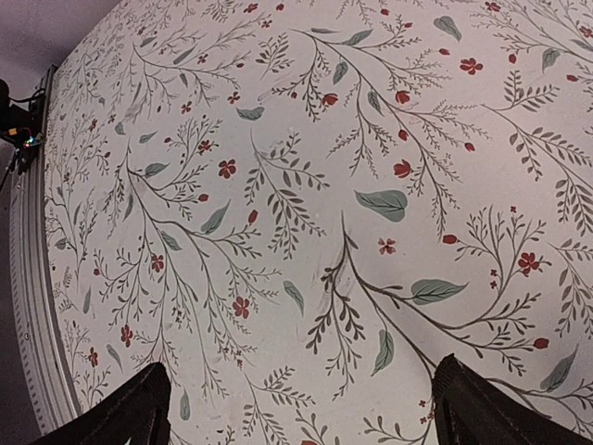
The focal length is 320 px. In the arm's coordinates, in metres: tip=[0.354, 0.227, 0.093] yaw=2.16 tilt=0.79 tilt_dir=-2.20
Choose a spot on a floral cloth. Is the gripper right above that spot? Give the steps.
Floral cloth: at (313, 198)
Going straight down, the gripper lands at: (351, 349)
Error right in the picture ≈ -0.020 m
Error up in the picture ≈ 0.095 m
Picture right, in the arm's axes = (cos(yaw), sin(yaw)) = (cos(2.16), sin(2.16)) = (-0.556, 0.831)
Picture up, in the arm's axes = (-sin(yaw), cos(yaw)) = (-0.831, -0.556)
Move = error right * picture right + error up * picture up = -0.020 * (-0.556, 0.831) + 0.095 * (-0.831, -0.556) = (-0.068, -0.069) m
Target = tip + move = (0.354, 0.227) + (-0.068, -0.069) = (0.286, 0.158) m
Distance to move = sqrt((-0.068)^2 + (-0.069)^2) = 0.097 m
Lined up (within 0.02 m)? 0.097 >= 0.02, so no
